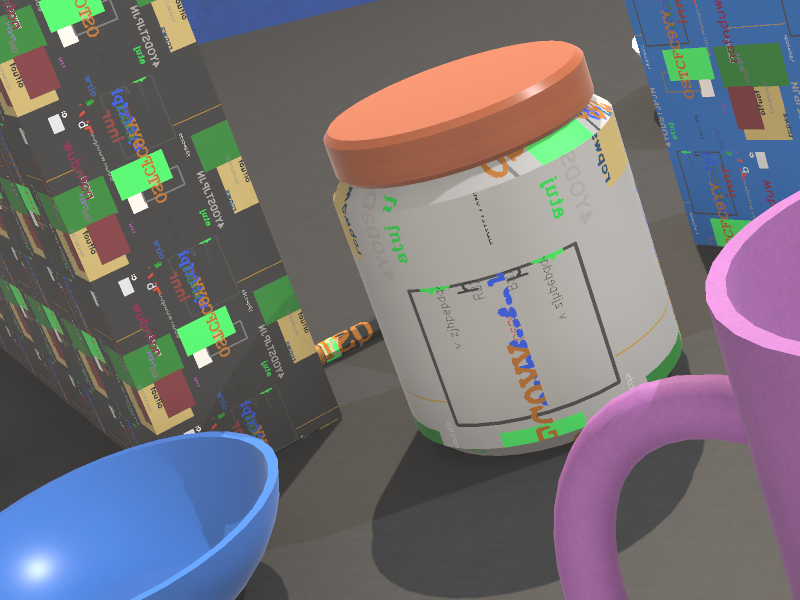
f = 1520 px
depth of the jar at pixel (503, 247): 418 mm
straight-line distance the jar at pixel (503, 247) to the spot at (194, 14): 3776 mm
excess range of the spot at (194, 14) relative to the spot at (82, 319): 3561 mm
d(the spot at (395, 310), the spot at (82, 319)): 126 mm
camera range to the spot at (5, 539): 453 mm
the spot at (171, 219) distance from viewpoint: 480 mm
the spot at (326, 3) depth (from camera): 4312 mm
depth of the spot at (395, 310): 442 mm
